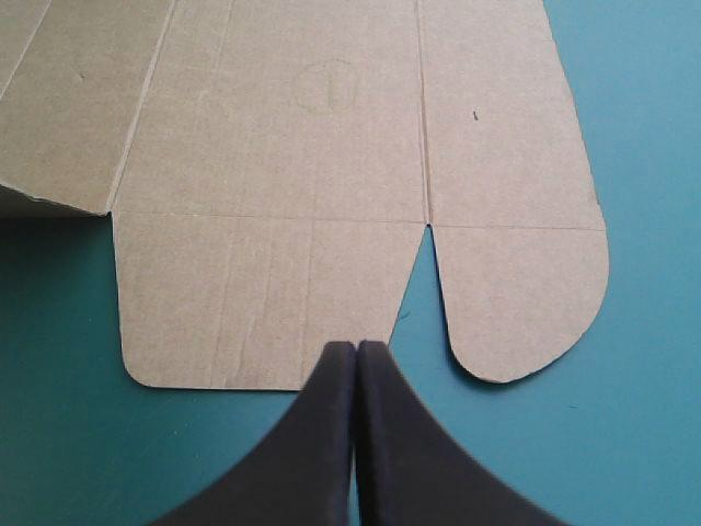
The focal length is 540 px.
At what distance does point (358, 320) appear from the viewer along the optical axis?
27.8 centimetres

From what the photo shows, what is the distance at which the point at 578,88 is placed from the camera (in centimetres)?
37.6

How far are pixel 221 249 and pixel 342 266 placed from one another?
2.65 inches

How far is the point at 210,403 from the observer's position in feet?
0.836

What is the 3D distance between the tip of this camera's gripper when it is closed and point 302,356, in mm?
149

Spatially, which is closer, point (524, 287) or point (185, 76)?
point (524, 287)

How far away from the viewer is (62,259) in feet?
0.964

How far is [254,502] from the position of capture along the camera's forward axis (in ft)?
0.206

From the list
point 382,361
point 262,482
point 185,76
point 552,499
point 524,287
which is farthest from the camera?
point 185,76

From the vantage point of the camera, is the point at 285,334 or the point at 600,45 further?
the point at 600,45

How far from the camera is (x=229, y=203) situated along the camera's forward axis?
316mm

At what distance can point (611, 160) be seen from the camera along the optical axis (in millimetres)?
341

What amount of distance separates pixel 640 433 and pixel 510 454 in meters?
0.062

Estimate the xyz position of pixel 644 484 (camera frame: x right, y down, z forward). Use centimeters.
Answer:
(13.0, 10.9, 24.1)

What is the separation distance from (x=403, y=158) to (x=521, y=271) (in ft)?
0.327

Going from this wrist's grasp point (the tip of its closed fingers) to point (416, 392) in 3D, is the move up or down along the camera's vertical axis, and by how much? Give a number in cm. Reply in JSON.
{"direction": "down", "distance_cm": 4.2}

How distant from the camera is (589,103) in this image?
36.8cm

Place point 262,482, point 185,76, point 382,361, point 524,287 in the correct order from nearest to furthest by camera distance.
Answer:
point 262,482, point 382,361, point 524,287, point 185,76

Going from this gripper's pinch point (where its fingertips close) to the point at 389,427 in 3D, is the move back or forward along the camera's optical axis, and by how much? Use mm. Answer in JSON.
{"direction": "back", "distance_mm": 39}

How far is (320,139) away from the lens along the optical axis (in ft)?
1.130

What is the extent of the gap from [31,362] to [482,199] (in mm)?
254

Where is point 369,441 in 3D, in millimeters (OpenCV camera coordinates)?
(3, 31, 83)

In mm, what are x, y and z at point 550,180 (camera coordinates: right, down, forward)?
(122, -35, 331)

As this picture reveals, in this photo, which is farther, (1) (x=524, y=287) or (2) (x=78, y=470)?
(1) (x=524, y=287)

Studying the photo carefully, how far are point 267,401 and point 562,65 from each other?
0.306 meters

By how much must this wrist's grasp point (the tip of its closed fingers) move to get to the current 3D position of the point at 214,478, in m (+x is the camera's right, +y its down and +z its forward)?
(-0.060, 0.073, 0.116)

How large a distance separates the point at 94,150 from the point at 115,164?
0.019 metres
